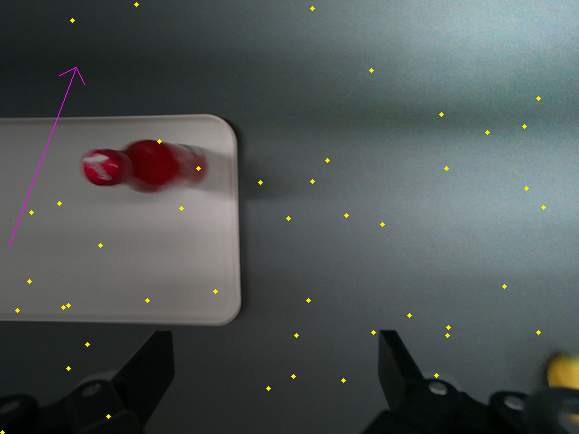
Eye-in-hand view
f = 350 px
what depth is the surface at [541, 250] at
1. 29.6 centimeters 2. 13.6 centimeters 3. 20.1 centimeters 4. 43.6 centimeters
4.
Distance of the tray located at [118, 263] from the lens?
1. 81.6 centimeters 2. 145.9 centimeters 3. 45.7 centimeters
3.
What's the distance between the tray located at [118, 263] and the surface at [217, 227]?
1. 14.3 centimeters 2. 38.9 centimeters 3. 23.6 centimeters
1.
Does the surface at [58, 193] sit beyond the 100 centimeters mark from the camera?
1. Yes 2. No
2.
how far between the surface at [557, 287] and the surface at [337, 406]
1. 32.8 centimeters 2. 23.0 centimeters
1.
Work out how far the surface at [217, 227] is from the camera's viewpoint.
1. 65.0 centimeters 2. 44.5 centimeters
2.
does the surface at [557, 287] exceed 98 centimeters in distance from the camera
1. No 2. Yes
1.
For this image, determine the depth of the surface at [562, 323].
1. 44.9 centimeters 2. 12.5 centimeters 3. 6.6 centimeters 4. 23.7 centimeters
1.
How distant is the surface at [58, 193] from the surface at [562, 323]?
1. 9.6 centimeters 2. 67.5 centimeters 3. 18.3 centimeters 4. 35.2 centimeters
2.
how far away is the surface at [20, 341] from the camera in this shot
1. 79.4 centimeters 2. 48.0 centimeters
2.
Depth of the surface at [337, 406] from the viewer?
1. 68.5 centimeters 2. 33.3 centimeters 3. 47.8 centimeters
3.
